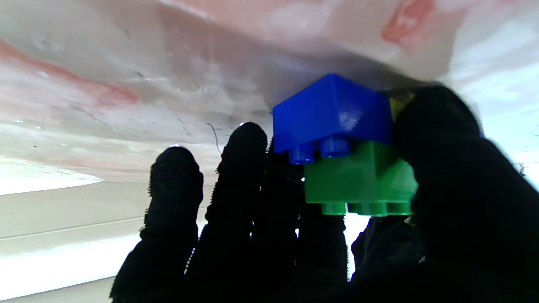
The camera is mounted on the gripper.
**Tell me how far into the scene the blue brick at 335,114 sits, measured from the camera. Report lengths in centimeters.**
~6.5 cm

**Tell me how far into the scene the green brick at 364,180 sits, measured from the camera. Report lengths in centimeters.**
~7.1 cm

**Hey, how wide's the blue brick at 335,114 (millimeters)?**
~24 mm

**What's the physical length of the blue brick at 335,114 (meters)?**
~0.040 m

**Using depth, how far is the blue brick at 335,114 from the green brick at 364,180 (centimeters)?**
~2.3 cm

